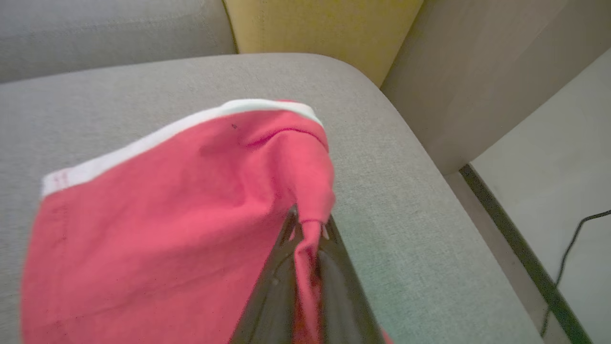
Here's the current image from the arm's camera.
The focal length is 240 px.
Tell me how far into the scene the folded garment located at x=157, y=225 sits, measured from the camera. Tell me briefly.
About 6 inches from the camera.
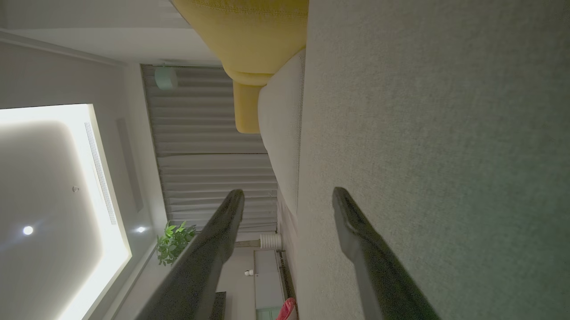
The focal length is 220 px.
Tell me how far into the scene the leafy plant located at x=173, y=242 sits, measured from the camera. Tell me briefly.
About 132 inches from the camera.
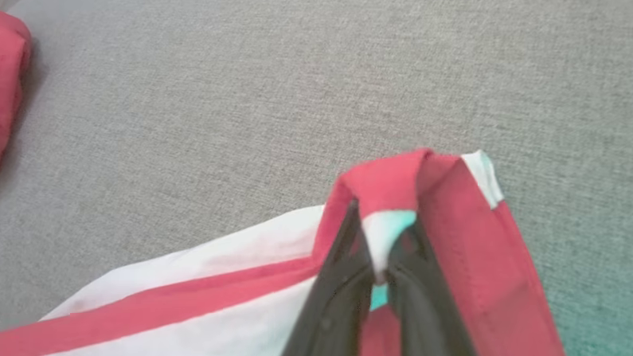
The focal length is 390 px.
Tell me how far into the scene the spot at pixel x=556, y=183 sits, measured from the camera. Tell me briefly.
About 4 inches from the camera.
